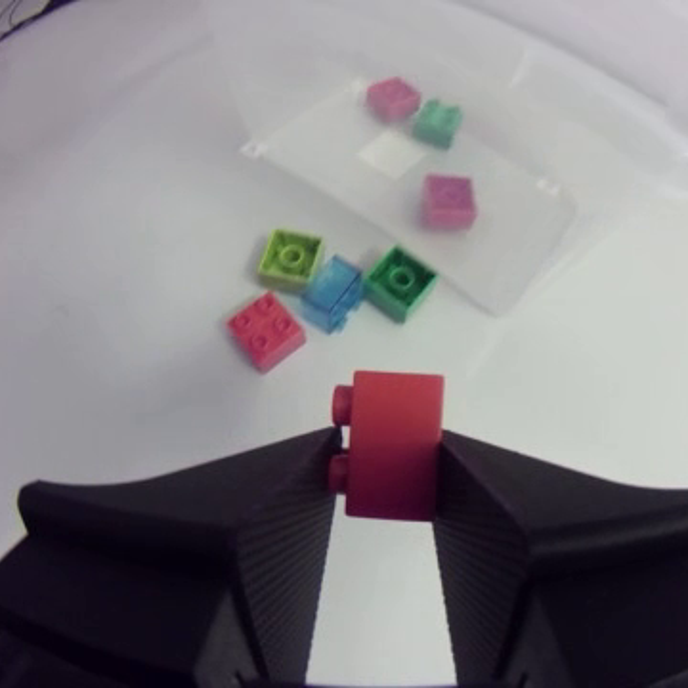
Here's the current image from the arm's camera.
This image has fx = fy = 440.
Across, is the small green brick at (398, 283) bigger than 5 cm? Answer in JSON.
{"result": false}
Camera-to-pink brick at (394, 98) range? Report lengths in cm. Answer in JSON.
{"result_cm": 16.9}
